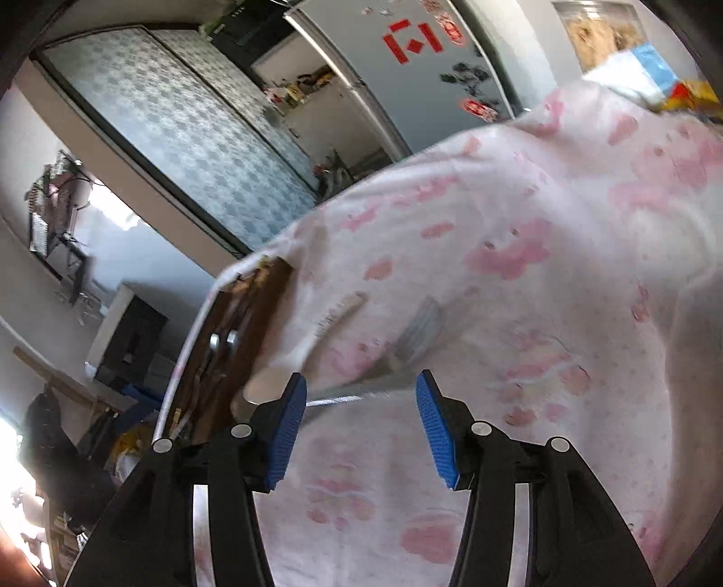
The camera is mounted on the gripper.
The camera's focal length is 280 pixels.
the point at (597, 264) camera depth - 0.124 m.
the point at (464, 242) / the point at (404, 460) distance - 0.165 m.
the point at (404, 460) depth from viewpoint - 0.141 m.
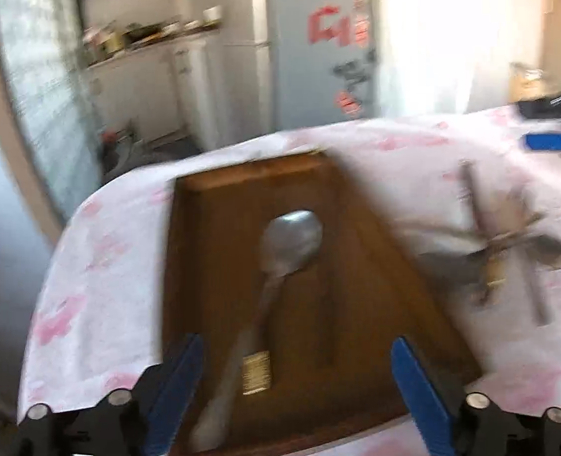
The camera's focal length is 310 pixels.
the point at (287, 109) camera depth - 0.892 m.
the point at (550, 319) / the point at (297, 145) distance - 0.353 m.
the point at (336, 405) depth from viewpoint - 0.145 m.
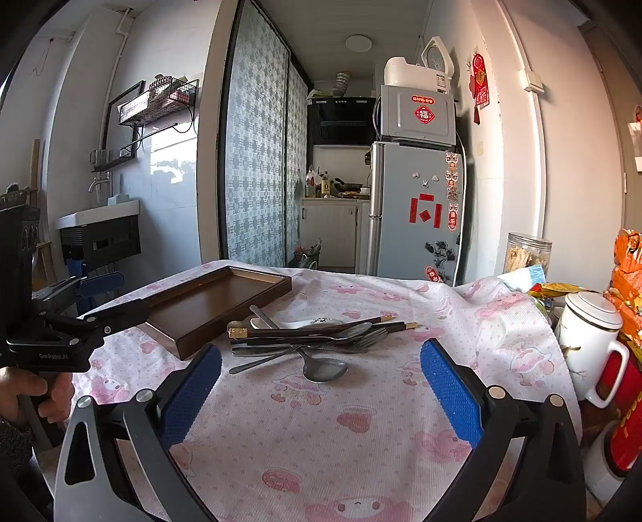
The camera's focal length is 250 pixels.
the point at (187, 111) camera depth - 0.717 m.
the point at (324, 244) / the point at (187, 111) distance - 1.786 m.
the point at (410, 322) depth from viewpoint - 0.367 m.
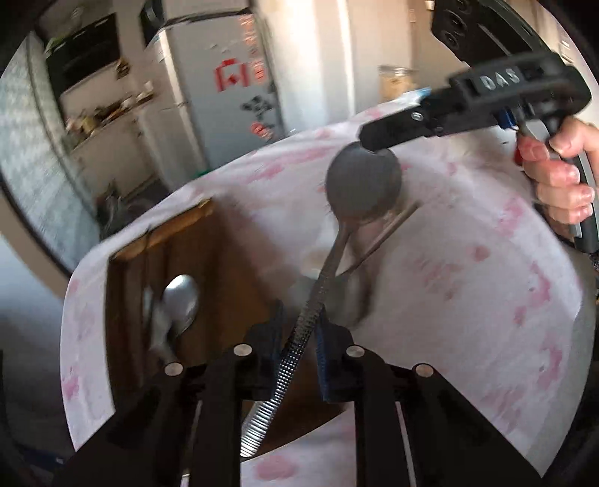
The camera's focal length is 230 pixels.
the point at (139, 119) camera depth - 0.964 m.
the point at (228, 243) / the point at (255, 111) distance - 0.789 m.
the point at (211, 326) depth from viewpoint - 0.184 m.
